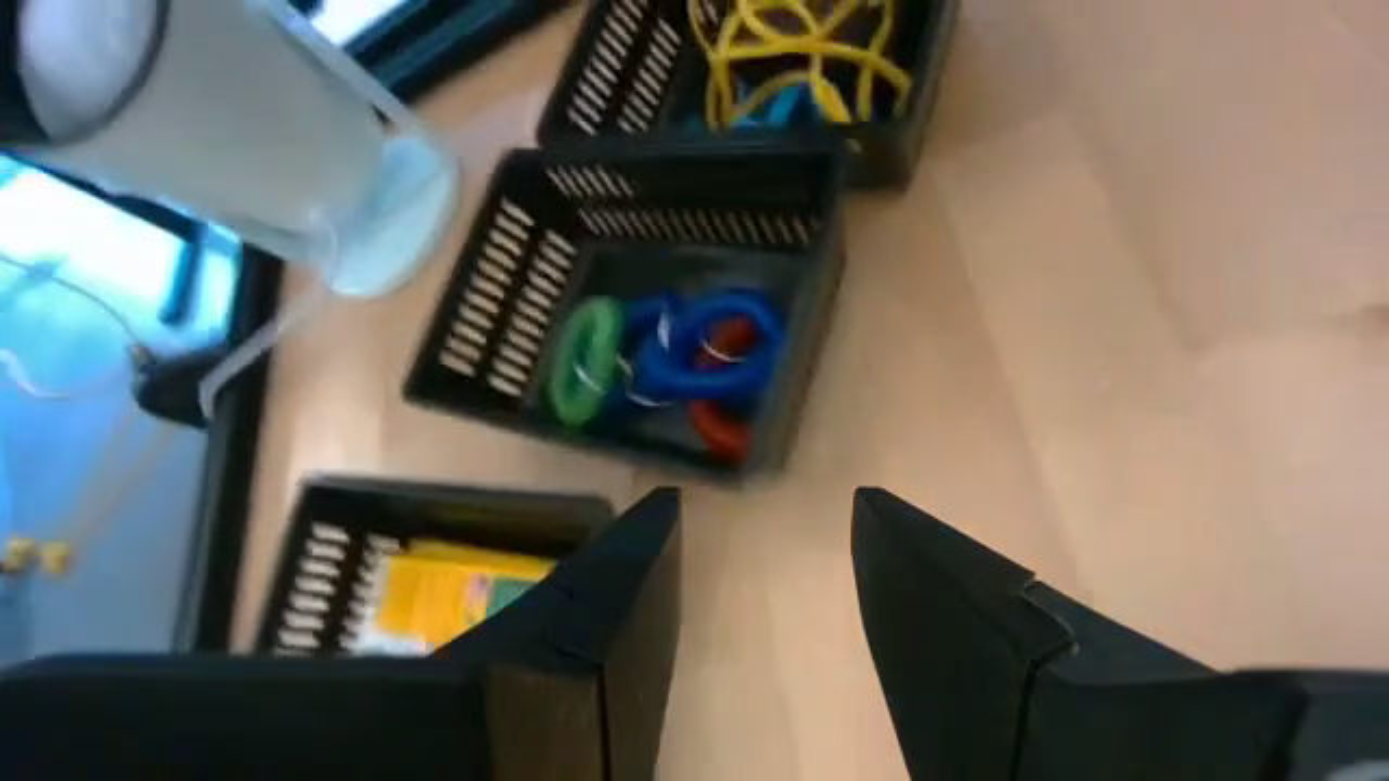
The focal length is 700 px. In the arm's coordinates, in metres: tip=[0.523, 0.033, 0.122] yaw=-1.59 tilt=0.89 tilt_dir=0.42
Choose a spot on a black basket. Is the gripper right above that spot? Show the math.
Black basket: pixel (630, 87)
Where the gripper would land: (927, 615)
Error right in the image ≈ -0.093 m
Error up in the image ≈ 0.230 m
Image right, in the arm's axes = (cos(yaw), sin(yaw)) = (cos(-1.59), sin(-1.59)) = (-0.019, -1.000)
Image up, in the arm's axes = (-sin(yaw), cos(yaw)) = (1.000, -0.019)
Move = error right · image right + error up · image up = -0.093 · (-0.019, -1.000) + 0.230 · (1.000, -0.019) = (0.232, 0.089) m
Goal = tip + move = (0.523, 0.033) + (0.232, 0.089) = (0.755, 0.122) m
Length of the move = √(0.232² + 0.089²) = 0.248 m
Lined up (within 0.02 m)? 0.248 ≥ 0.02, so no
